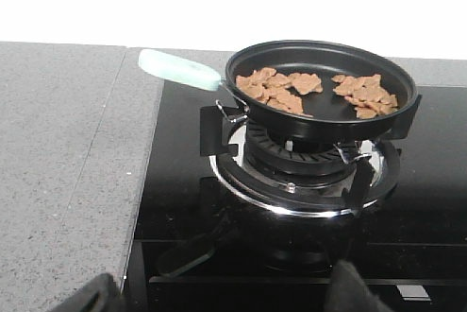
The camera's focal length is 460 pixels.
- Between the black frying pan seen at (333, 123) and the meat seen at (362, 92), which is further from where the shot was taken?
- the meat
- From the camera, how far is the pale green handle seen at (168, 66)? Round it.
- about 13 in
